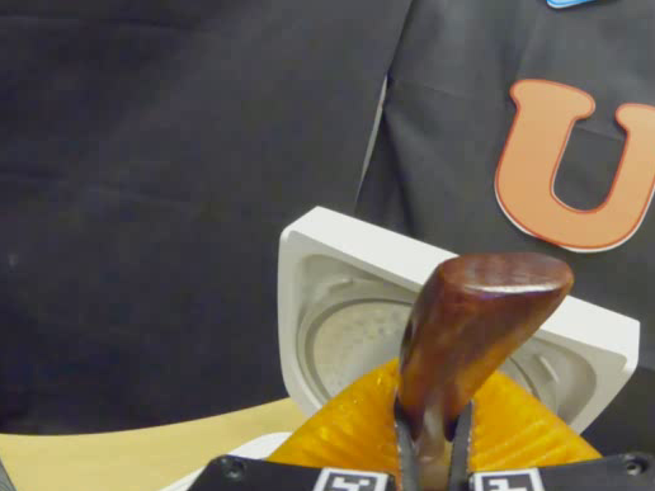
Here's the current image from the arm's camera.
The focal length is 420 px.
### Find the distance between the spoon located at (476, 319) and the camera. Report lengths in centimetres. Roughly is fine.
8 centimetres.

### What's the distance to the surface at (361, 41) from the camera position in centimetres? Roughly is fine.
68 centimetres.

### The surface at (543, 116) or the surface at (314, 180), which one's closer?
The surface at (543, 116).

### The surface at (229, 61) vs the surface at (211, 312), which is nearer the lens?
The surface at (229, 61).

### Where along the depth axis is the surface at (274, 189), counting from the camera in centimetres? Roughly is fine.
82 centimetres.

